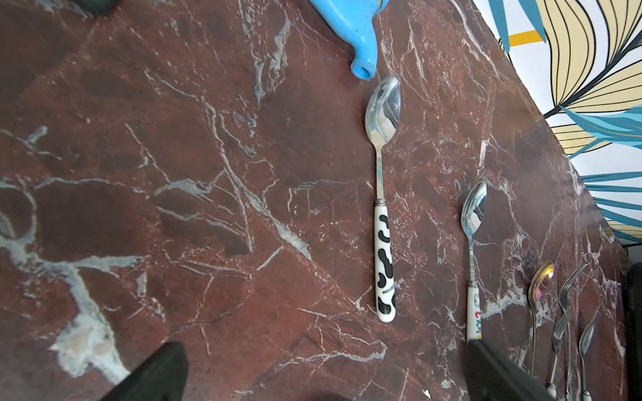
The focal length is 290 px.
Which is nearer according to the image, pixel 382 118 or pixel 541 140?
pixel 382 118

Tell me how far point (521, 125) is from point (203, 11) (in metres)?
0.420

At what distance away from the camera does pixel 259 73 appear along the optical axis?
194mm

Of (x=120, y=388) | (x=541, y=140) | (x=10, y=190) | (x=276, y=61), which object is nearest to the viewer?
(x=120, y=388)

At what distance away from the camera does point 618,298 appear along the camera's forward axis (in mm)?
566

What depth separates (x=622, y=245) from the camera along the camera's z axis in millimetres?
669

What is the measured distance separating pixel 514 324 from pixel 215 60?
0.400m

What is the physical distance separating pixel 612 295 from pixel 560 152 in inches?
11.62

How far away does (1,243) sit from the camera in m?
0.126

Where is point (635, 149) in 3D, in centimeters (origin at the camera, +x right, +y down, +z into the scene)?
(51.6, -7.9, 46.9)

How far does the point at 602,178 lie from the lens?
21.33 inches

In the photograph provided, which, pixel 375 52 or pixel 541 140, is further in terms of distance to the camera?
pixel 541 140

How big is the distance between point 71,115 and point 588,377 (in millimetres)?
682

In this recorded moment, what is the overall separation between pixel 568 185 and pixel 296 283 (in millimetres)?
521

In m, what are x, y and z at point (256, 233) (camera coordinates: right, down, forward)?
(-0.040, 0.019, 0.186)

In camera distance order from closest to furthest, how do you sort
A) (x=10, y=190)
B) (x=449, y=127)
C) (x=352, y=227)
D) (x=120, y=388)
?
(x=120, y=388), (x=10, y=190), (x=352, y=227), (x=449, y=127)

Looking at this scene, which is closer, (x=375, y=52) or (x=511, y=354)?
(x=375, y=52)

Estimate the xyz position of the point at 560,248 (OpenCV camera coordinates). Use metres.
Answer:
(0.361, 0.067, 0.440)

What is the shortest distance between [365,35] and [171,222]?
0.185m

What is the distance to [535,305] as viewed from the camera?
1.243ft

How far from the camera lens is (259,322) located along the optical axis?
0.183 m

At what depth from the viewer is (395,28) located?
0.274m

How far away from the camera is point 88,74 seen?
14.5 cm
